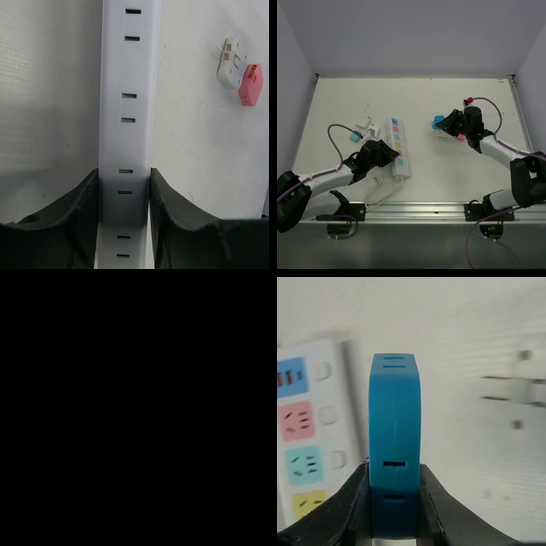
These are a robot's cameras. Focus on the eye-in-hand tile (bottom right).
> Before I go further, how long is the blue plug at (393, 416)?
2.7 inches
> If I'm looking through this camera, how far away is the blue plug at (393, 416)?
4.4 inches
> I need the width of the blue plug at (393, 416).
0.6 inches
